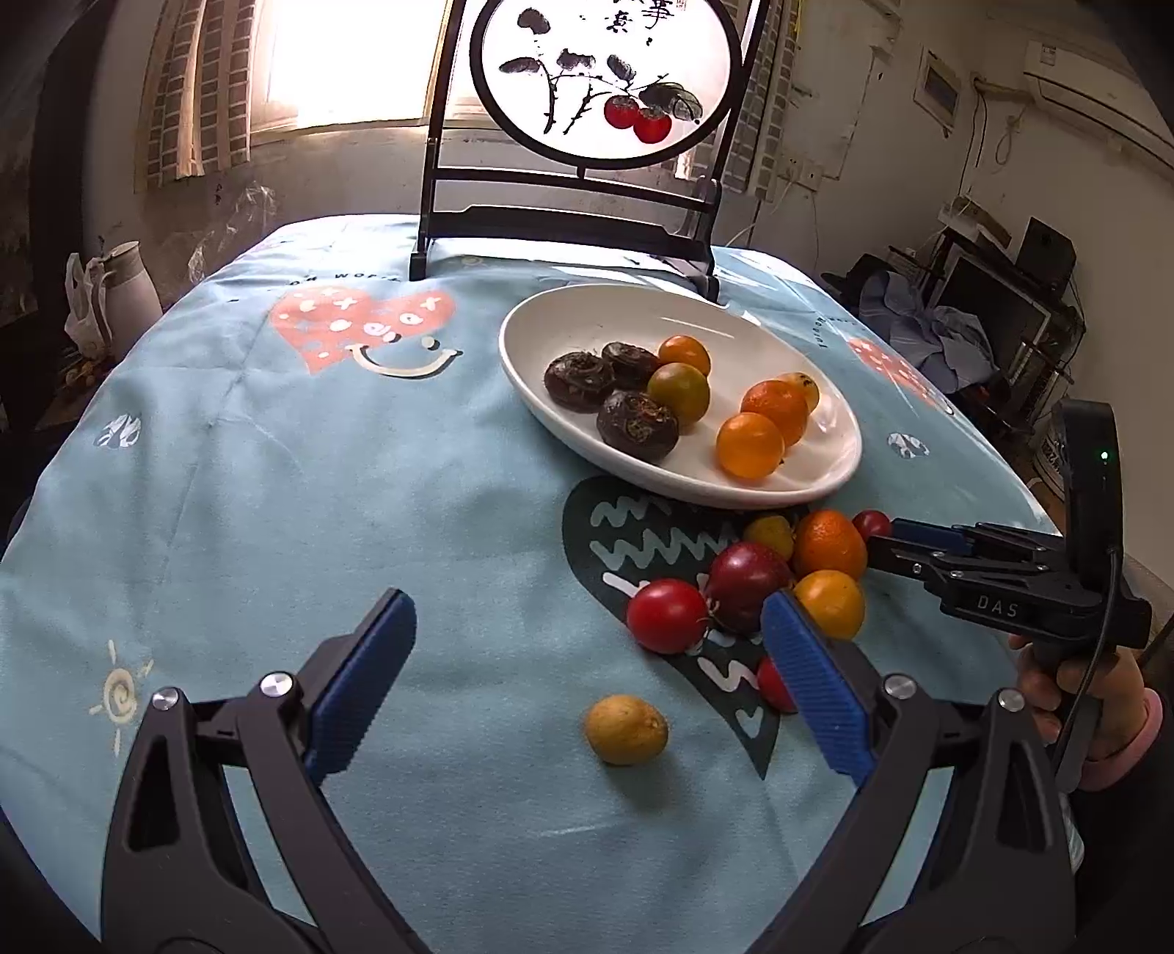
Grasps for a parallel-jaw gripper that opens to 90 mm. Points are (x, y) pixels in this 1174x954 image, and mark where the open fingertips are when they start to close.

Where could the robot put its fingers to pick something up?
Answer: [[674, 445], [801, 484]]

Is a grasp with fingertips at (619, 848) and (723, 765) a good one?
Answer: No

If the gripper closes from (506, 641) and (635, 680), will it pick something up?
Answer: No

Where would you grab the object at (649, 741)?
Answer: [[577, 682], [665, 784]]

